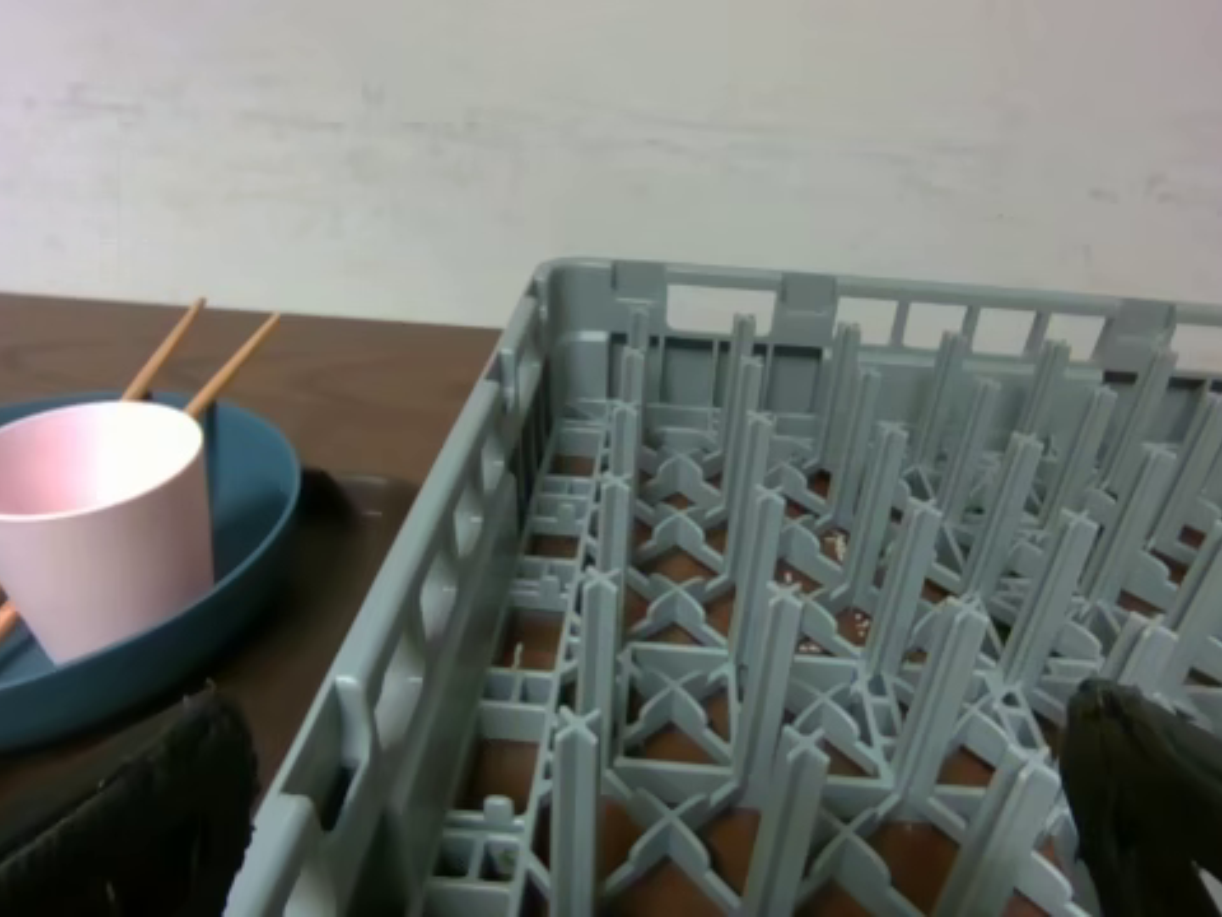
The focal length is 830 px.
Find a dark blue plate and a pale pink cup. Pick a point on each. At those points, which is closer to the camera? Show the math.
Dark blue plate: pixel (26, 701), depth ≈ 24.9 cm
Pale pink cup: pixel (72, 487), depth ≈ 30.2 cm
Comparison: 24.9 < 30.2
Closer to the camera: dark blue plate
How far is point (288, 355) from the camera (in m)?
0.56
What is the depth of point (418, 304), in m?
0.61
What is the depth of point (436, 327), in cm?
61.2
